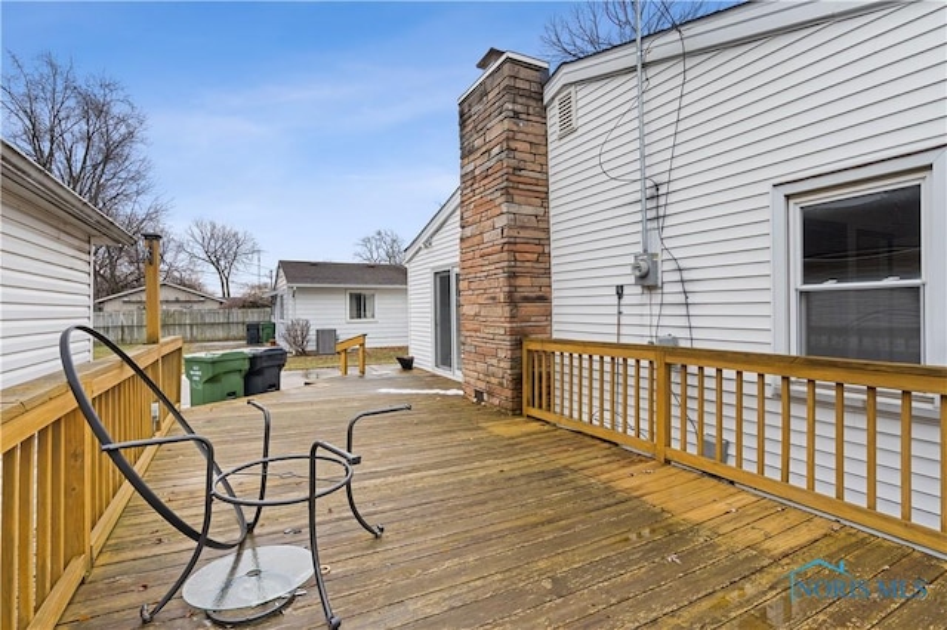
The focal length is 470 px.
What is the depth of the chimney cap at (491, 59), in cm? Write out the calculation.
Edge pixels: (479, 69), (499, 49)
True span ≈ 33.7 cm
Span in the image = √((499 - 479)² + (69 - 49)²) = 28 px
Depth = focal length × true span / span in the image = 470 × 33.7 / 28 = 565.7 cm
